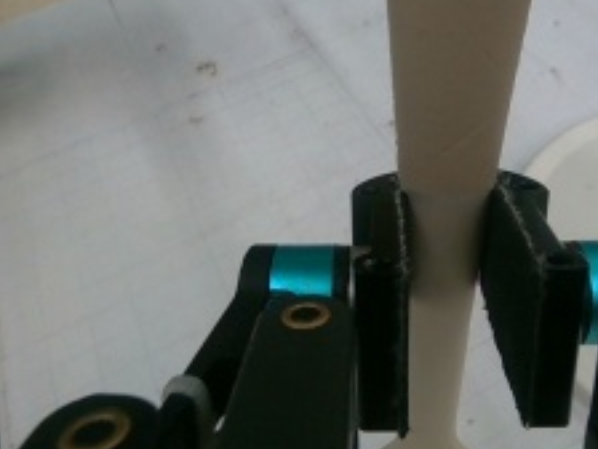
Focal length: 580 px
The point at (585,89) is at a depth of 14.0 in.
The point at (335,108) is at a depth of 15.4 in.
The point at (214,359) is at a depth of 2.9 in.
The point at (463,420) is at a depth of 10.0 in.
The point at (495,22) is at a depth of 2.6 in.
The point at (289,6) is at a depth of 18.7 in.
